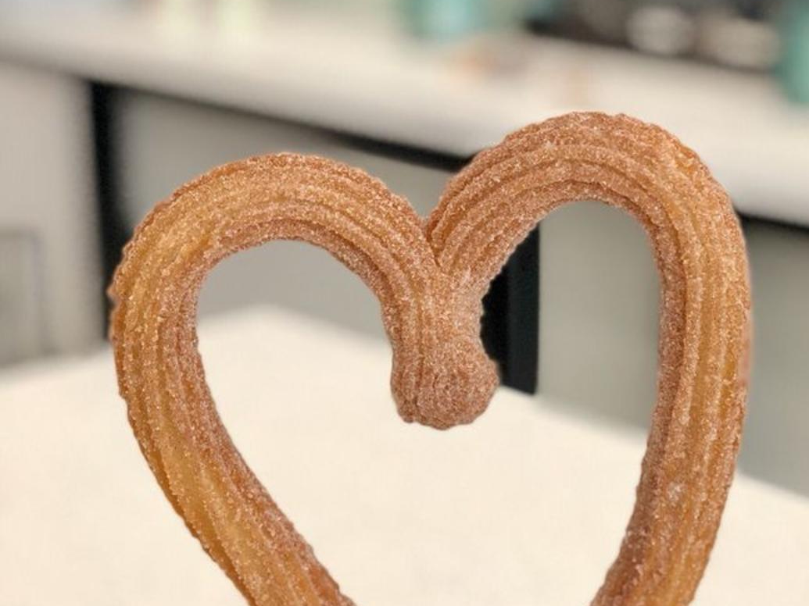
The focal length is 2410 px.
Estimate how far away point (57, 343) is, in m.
1.817
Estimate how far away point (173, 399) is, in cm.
67.1
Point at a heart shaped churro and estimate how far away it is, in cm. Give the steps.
Location: (450, 378)
Edges: (120, 363), (741, 388)
Apparent size = √((741 − 120)² + (388 − 363)²) = 622 px
Actual size ≈ 17.1 cm
Distance from the camera = focal length × actual size ÷ apparent size = 2410 × 17.1 ÷ 622 = 66.3 cm
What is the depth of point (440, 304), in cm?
66.4
